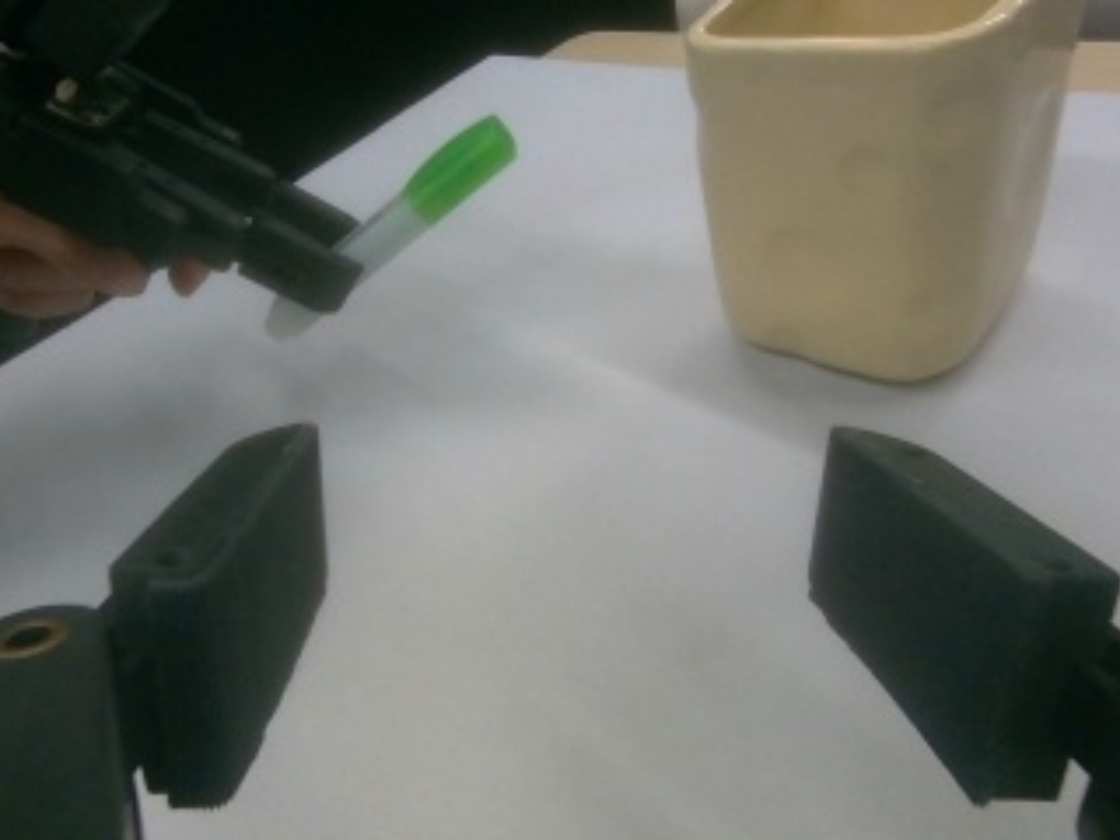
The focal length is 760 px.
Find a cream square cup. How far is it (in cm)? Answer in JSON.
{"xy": [880, 103], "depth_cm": 18.2}
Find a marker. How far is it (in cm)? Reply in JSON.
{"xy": [477, 152], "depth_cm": 25.3}
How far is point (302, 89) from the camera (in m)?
1.00
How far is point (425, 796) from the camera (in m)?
0.20
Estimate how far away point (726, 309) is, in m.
0.27
